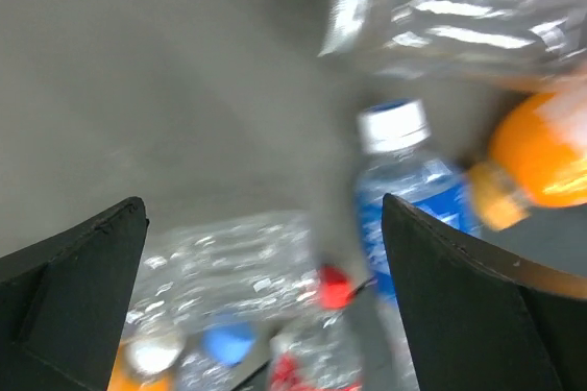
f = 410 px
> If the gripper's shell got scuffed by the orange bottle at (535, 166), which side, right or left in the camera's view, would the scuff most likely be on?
right
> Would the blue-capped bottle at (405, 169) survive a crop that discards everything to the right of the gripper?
no
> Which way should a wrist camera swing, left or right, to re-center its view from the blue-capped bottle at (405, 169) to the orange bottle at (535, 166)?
right
